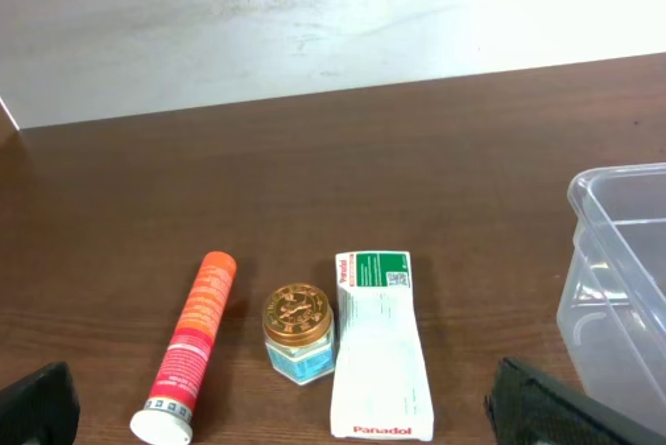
Along the approach direction, how far is the container @ (300, 332) past the fingertips?
A. 11.5 cm
B. 6.1 cm
C. 21.6 cm
D. 3.3 cm
=> A
how much left or right till im lined up with the container @ (300, 332)
Measure in centimeters.
=> 0.8 cm to the right
